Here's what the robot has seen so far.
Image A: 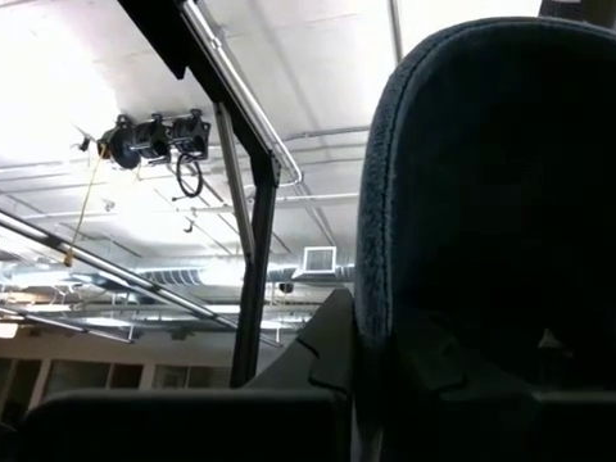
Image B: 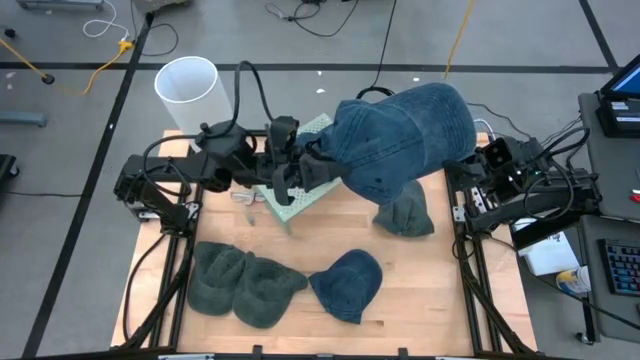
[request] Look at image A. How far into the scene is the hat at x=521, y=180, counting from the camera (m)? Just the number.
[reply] 0.16
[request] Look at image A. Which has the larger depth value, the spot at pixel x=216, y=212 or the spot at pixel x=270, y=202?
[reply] spot at pixel x=216, y=212
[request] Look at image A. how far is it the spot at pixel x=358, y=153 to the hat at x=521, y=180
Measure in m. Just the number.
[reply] 3.10
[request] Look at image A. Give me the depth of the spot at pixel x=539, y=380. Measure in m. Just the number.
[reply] 0.15
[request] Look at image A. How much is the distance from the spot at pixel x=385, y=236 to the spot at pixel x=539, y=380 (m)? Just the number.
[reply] 0.11
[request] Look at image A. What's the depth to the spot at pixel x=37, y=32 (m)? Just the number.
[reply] 2.25
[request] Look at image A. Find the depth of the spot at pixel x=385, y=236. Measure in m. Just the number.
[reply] 0.09
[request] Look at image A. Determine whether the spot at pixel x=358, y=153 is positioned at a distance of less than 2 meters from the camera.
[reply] no
